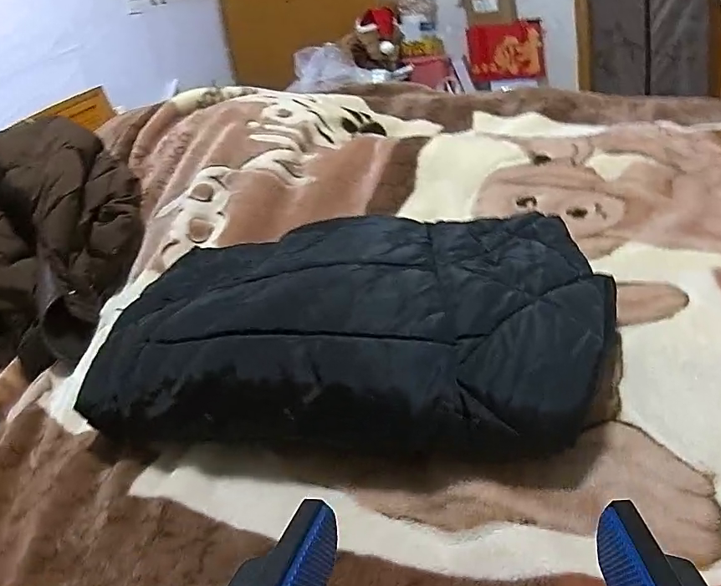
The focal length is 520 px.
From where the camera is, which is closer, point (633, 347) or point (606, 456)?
point (606, 456)

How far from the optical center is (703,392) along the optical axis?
1.196ft

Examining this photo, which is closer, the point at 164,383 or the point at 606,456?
the point at 606,456

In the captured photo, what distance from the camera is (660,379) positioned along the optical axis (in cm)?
39.2

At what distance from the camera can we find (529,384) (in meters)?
0.336

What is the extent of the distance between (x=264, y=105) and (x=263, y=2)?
6.019ft

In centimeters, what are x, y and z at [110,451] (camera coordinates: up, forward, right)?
(-15.6, 49.5, -27.9)

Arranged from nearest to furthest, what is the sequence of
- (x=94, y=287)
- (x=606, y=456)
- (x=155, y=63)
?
1. (x=606, y=456)
2. (x=94, y=287)
3. (x=155, y=63)

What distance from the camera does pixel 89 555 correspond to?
365mm

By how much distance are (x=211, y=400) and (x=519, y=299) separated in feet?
0.861

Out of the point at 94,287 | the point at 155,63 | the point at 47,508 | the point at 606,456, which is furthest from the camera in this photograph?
the point at 155,63

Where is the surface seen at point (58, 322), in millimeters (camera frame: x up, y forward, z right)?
(-23, 677, -458)

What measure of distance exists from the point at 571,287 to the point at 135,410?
403mm

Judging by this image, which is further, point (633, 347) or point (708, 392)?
point (633, 347)

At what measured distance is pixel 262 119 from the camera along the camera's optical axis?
92.4 centimetres

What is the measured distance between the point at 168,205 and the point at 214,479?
0.609 metres

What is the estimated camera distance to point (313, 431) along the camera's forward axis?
1.269ft

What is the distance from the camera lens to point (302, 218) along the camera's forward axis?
817mm

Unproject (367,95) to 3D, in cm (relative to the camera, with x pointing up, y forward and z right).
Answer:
(50.2, 124.4, 0.1)

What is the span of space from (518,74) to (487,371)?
2.648m

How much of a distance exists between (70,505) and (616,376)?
543mm

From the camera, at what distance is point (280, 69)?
2.511 metres

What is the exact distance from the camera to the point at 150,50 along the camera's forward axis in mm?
1987
